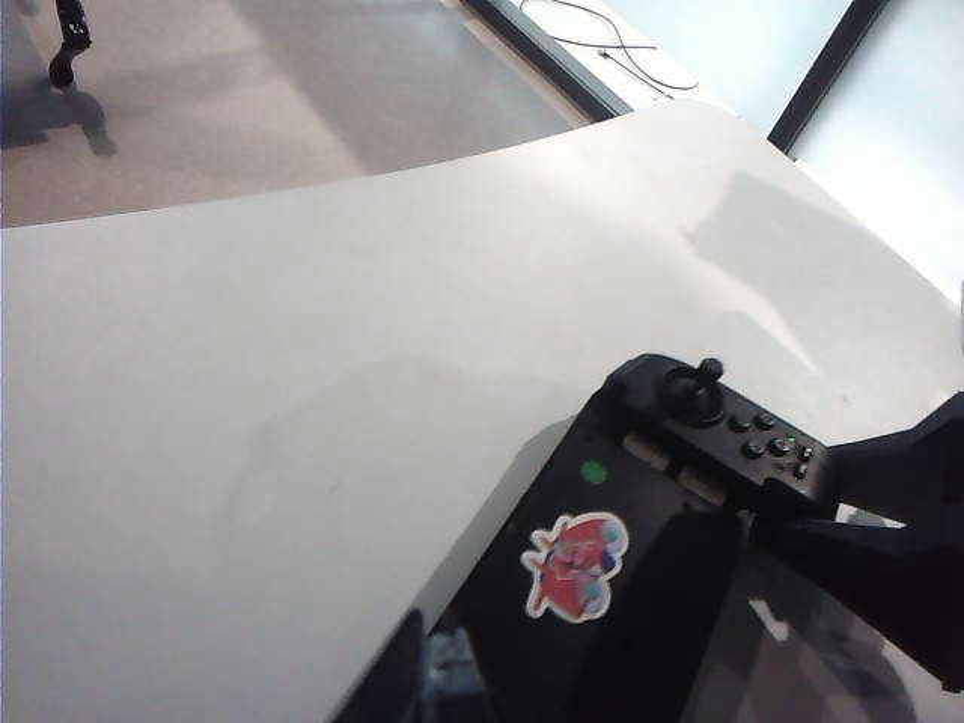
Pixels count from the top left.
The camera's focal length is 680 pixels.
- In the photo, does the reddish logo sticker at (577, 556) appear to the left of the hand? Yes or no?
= no
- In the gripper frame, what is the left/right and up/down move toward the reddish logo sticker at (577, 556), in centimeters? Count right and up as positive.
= [3.9, -10.6]
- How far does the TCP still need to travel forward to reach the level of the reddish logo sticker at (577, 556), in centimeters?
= 12.3
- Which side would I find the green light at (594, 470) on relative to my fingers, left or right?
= right
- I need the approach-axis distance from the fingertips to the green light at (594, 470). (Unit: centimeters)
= 15.7
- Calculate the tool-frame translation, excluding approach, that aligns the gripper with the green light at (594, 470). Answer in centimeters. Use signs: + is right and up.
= [4.8, -9.3]
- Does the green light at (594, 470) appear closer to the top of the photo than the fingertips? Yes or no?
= yes
